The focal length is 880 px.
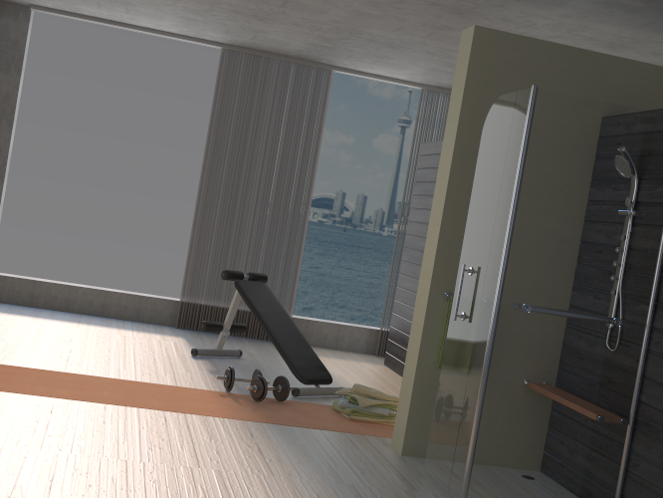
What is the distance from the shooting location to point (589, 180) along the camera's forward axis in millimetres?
4371

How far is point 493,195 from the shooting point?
4.53m

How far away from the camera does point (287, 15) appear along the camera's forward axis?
6719 mm

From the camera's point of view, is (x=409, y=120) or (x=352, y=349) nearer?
(x=352, y=349)

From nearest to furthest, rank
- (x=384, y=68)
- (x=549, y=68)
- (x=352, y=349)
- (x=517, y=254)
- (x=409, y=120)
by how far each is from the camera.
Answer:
(x=517, y=254) → (x=549, y=68) → (x=384, y=68) → (x=352, y=349) → (x=409, y=120)

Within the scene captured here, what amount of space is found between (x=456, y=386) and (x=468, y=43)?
1978 mm

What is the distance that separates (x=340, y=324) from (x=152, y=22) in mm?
3441

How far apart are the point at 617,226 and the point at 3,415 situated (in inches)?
128

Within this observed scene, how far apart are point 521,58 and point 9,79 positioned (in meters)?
5.00

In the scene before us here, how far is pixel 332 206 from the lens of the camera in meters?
39.1

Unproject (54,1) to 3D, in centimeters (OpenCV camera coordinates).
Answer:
(-243, -217, 761)

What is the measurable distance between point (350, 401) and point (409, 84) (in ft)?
13.1

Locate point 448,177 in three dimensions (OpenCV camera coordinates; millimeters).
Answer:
(671, -410, 5104)

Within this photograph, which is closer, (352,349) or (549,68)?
(549,68)

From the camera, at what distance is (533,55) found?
5.17 m

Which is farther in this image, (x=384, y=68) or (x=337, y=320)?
(x=337, y=320)

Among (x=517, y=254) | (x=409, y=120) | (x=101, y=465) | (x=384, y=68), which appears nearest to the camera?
(x=101, y=465)

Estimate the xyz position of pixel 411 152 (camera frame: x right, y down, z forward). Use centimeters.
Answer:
(80, -96, 888)

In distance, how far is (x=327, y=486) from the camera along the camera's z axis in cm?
430

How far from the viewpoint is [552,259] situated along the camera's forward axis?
14.3ft

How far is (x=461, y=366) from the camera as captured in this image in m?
4.58

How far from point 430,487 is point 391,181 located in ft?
112

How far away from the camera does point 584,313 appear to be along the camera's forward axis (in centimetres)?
442
